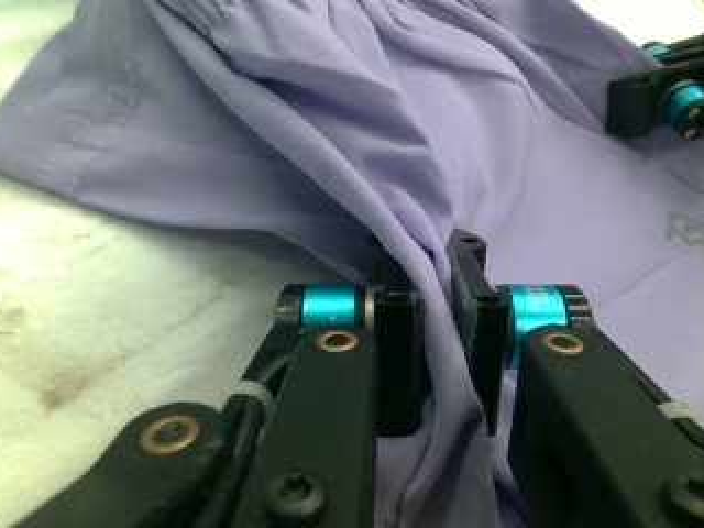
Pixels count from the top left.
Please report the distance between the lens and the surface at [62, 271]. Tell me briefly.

From where the picture was taken, the surface at [62, 271] is about 9.7 cm away.

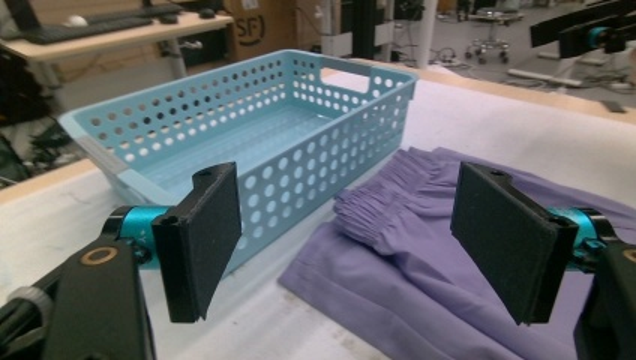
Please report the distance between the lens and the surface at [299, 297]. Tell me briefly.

From where the picture was taken, the surface at [299, 297] is about 22.5 cm away.

